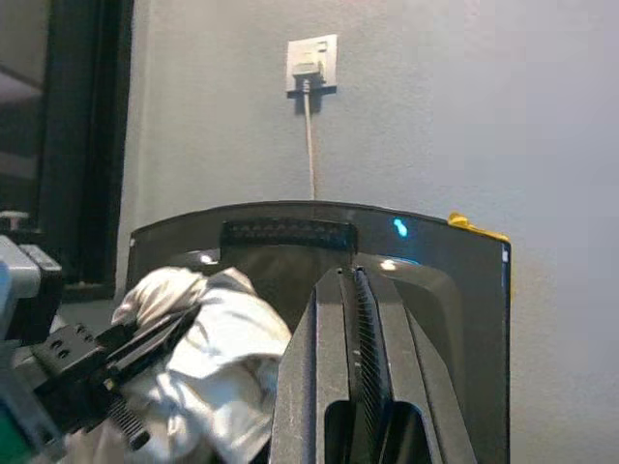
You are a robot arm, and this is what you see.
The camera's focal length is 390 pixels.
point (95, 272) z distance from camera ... 84.0 centimetres.
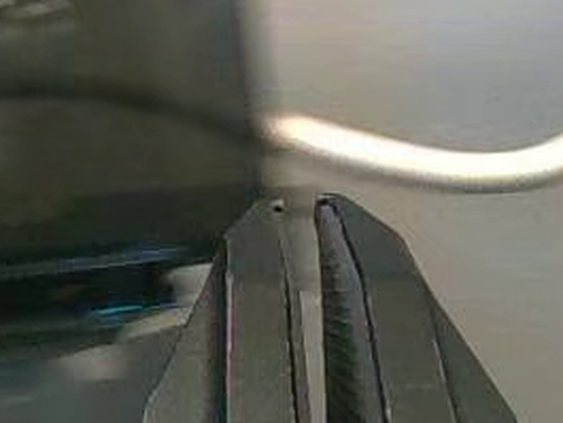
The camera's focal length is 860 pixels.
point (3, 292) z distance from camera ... 39.2 centimetres.
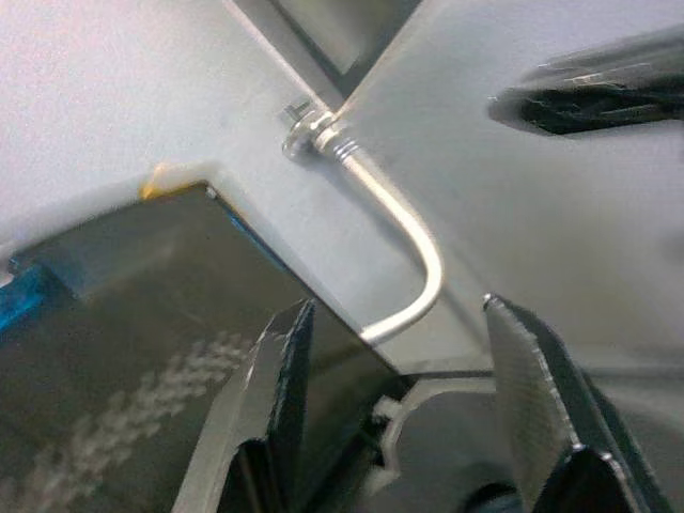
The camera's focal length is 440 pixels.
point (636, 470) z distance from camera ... 6.4 centimetres.
